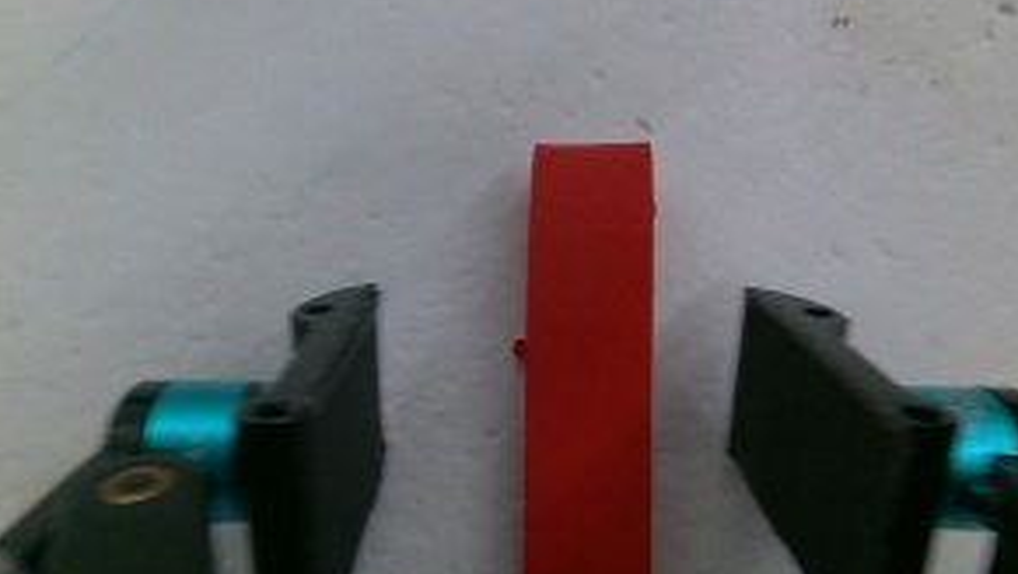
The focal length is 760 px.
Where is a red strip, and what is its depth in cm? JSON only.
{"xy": [585, 414], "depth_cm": 9.9}
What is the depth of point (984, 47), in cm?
12.2
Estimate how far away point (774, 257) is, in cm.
11.5
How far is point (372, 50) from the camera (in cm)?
12.1
